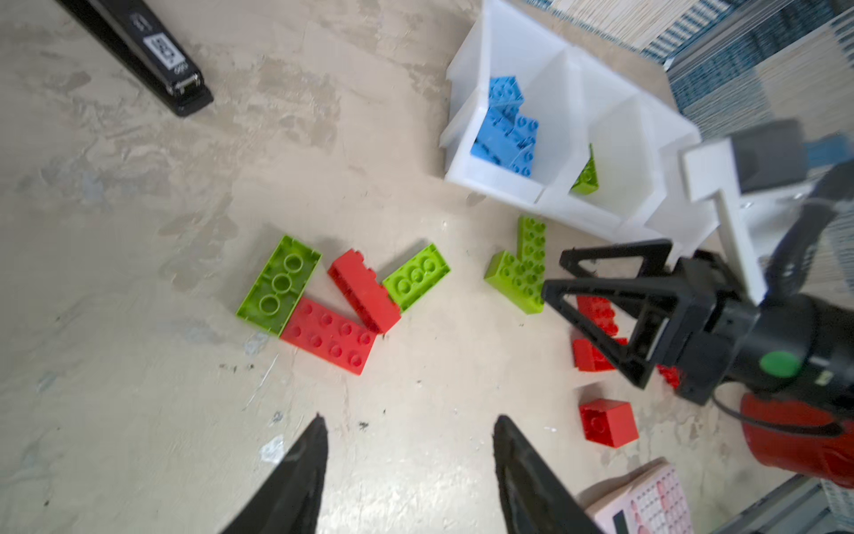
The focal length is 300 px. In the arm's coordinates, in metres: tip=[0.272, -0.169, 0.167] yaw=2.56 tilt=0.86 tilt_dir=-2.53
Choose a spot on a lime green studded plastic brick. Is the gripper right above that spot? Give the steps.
Lime green studded plastic brick: at (271, 301)
Going straight down, the gripper lands at: (328, 391)
Gap right in the image ≈ -0.047 m
Gap up in the image ≈ 0.058 m
Image right, in the arm's axes = (cos(yaw), sin(yaw)) = (cos(2.56), sin(2.56)) = (-0.836, 0.549)
Image up, in the arm's axes = (-sin(yaw), cos(yaw)) = (-0.549, -0.836)
Move = gap right * image right + gap up * image up = -0.047 * (-0.836, 0.549) + 0.058 * (-0.549, -0.836) = (0.007, -0.074) m
Goal = tip + move = (0.272, -0.169) + (0.007, -0.074) = (0.279, -0.243) m
Length of the move = sqrt(0.007^2 + (-0.074)^2) = 0.074 m
Lined up (within 0.02 m)? 0.074 >= 0.02, so no
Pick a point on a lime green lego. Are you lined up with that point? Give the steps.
Lime green lego: at (585, 186)
Going straight down, the gripper lands at: (328, 391)
Gap right in the image ≈ 0.297 m
Gap up in the image ≈ 0.216 m
Image right, in the arm's axes = (cos(yaw), sin(yaw)) = (cos(2.56), sin(2.56)) = (-0.836, 0.549)
Image up, in the arm's axes = (-sin(yaw), cos(yaw)) = (-0.549, -0.836)
Move = gap right * image right + gap up * image up = 0.297 * (-0.836, 0.549) + 0.216 * (-0.549, -0.836) = (-0.367, -0.018) m
Goal = tip + move = (0.272, -0.169) + (-0.367, -0.018) = (-0.095, -0.187) m
Length of the move = sqrt((-0.367)^2 + (-0.018)^2) = 0.367 m
Lined up (within 0.02 m)? 0.367 >= 0.02, so no
